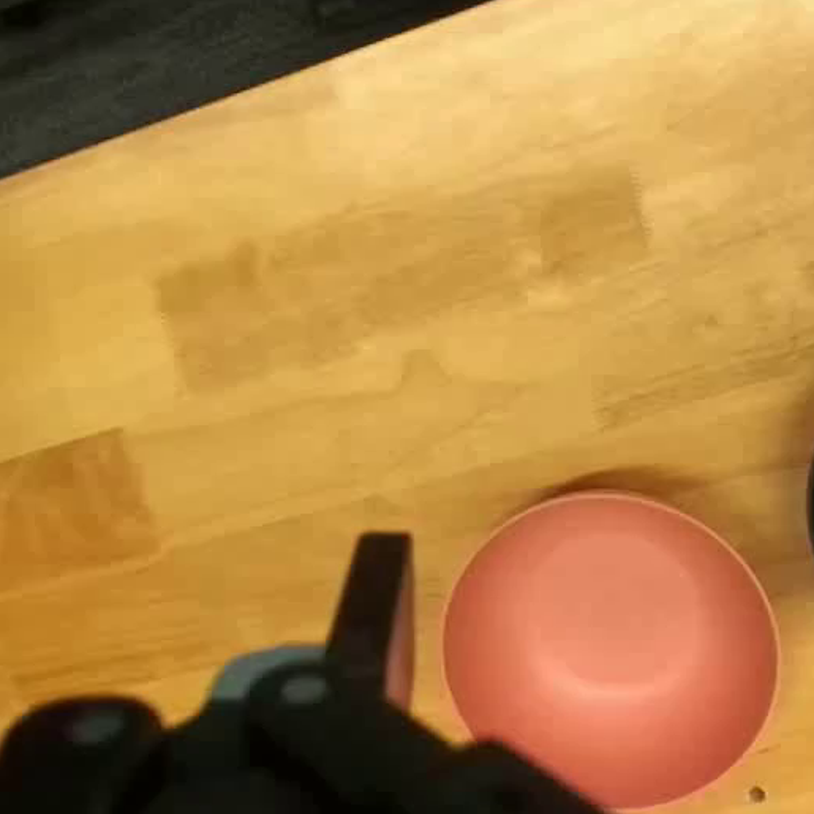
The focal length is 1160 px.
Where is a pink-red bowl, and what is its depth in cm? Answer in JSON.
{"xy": [610, 621], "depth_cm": 64.1}
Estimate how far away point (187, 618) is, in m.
0.69
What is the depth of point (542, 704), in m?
0.66
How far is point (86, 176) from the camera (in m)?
0.63
